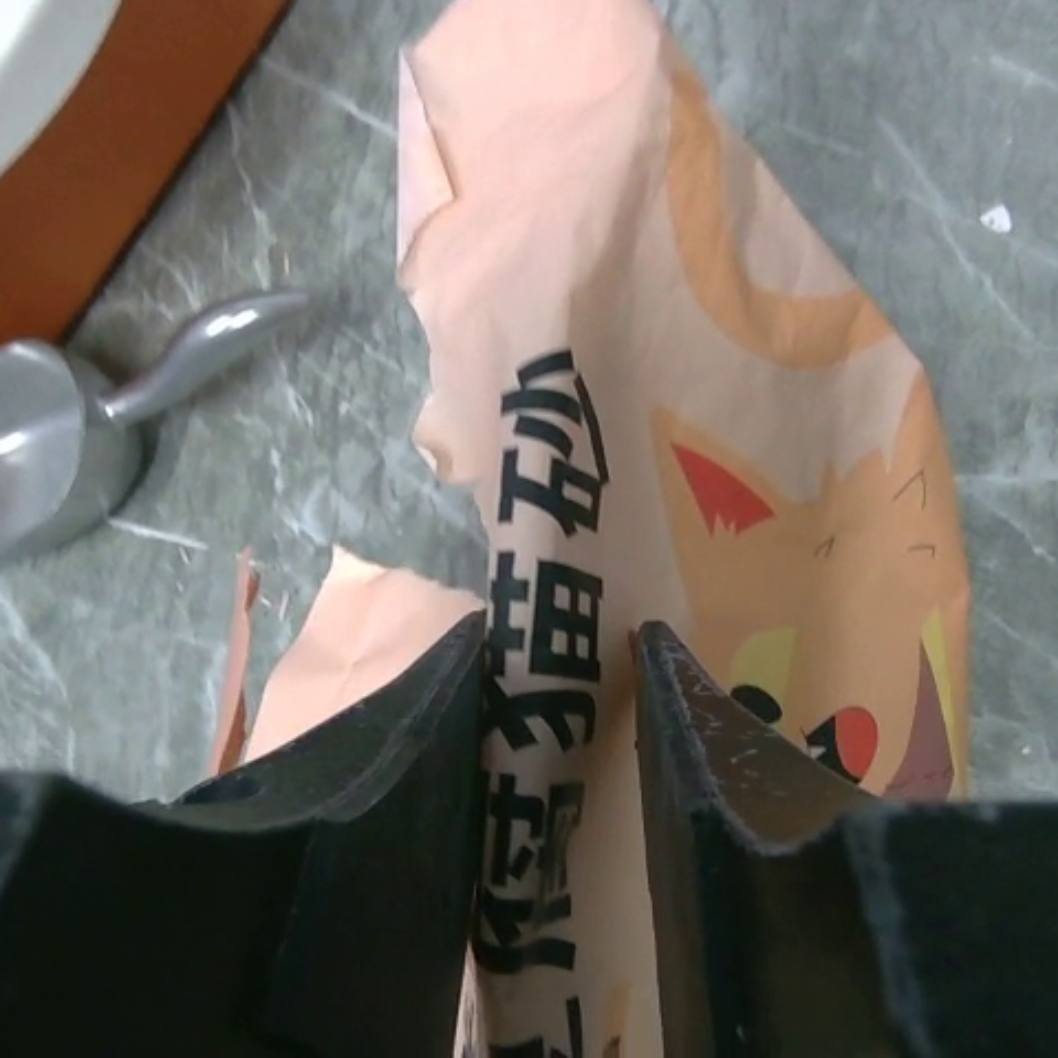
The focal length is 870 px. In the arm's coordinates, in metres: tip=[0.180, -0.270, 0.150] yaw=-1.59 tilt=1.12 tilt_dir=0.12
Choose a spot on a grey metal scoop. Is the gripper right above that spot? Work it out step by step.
Grey metal scoop: at (20, 457)
Where the gripper would land: (569, 637)
Error right in the image ≈ -0.296 m
Error up in the image ≈ 0.094 m
Image right, in the arm's axes = (cos(yaw), sin(yaw)) = (cos(-1.59), sin(-1.59)) = (-0.019, -1.000)
Image up, in the arm's axes = (-sin(yaw), cos(yaw)) = (1.000, -0.019)
Move = error right · image right + error up · image up = -0.296 · (-0.019, -1.000) + 0.094 · (1.000, -0.019) = (0.100, 0.294) m
Goal = tip + move = (0.180, -0.270) + (0.100, 0.294) = (0.280, 0.024) m
Distance to move = √(0.100² + 0.294²) = 0.311 m
Lined up (within 0.02 m)? 0.311 ≥ 0.02, so no
